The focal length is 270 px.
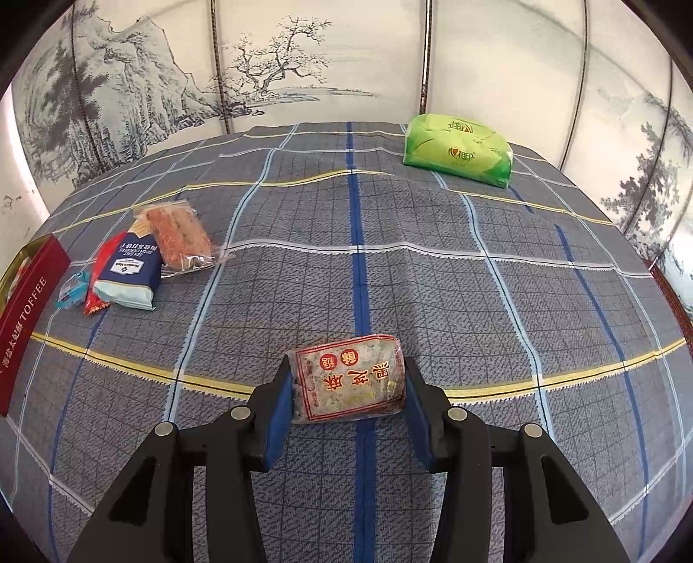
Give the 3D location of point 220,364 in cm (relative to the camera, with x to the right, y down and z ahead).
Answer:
(-7.0, 3.9, 13.1)

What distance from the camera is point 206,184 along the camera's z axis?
271 millimetres

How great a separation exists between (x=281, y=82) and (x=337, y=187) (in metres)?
0.480

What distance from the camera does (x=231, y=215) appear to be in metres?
0.222

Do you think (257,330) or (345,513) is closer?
(345,513)

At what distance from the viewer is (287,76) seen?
1.505 ft

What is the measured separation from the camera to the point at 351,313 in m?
0.153

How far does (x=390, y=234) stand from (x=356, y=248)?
0.031 metres

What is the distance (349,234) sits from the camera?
0.202m

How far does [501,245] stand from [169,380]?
26.2 centimetres

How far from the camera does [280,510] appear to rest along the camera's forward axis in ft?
0.276

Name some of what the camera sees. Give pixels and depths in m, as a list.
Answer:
- red-labelled cake (349, 381): 0.104 m

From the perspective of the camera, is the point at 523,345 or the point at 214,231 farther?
the point at 214,231

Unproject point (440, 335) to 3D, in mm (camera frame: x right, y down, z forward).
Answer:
(52, 24, 141)

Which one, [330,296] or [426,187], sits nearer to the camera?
[330,296]

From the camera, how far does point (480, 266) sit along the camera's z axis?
181mm

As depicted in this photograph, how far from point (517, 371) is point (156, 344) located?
220 millimetres

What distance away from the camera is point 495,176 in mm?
263
